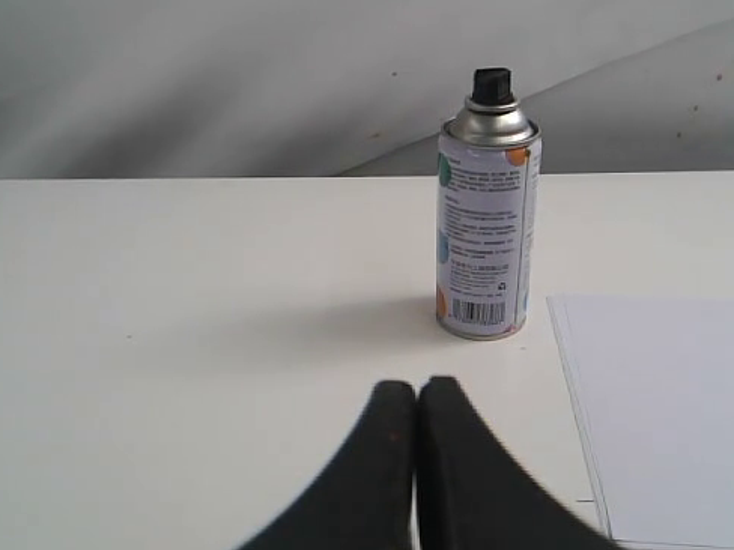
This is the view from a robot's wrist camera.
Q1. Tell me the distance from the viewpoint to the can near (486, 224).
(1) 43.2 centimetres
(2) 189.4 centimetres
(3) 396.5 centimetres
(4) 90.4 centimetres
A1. 1

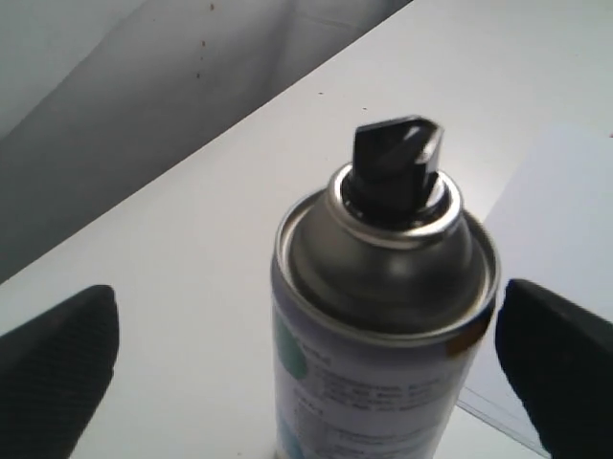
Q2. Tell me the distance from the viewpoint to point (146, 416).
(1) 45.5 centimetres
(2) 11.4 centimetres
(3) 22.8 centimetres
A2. 3

